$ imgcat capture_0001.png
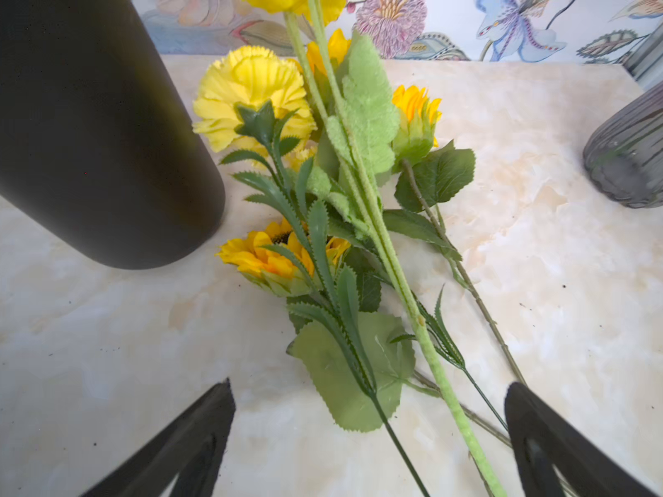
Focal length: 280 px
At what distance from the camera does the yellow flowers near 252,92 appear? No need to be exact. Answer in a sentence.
The yellow flowers near 252,92 appear at a camera distance of 15 cm.

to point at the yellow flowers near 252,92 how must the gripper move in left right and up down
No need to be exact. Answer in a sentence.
The in-plane displacement between the gripper axis and the yellow flowers near 252,92 amounts to 6 cm left and 9 cm up.

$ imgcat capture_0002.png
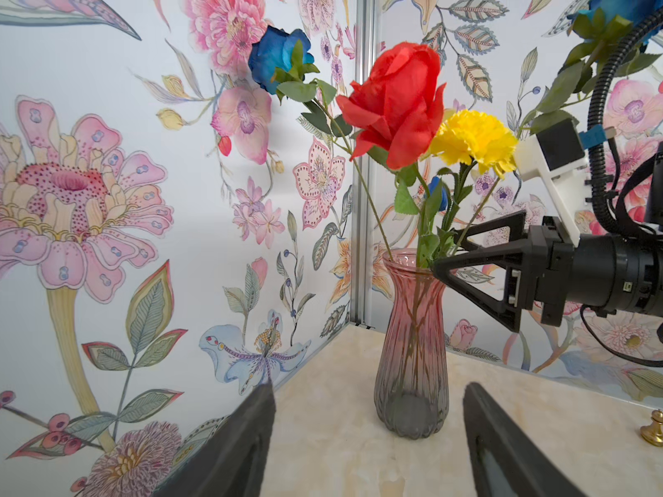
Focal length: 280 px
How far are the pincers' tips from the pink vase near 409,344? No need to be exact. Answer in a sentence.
From the fingertips, the distance to the pink vase near 409,344 comes to 26 cm.

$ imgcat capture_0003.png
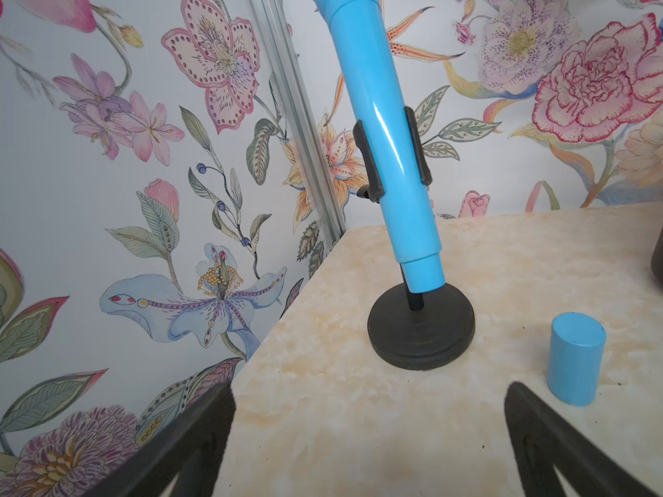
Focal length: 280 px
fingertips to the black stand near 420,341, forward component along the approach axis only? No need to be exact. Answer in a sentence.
Depth-wise, along the approach, the black stand near 420,341 lies in front of the fingers by 13 cm.

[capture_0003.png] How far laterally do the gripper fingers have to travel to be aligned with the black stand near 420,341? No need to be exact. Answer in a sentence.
Taken left-right from the claw, the black stand near 420,341 is located 5 cm right.

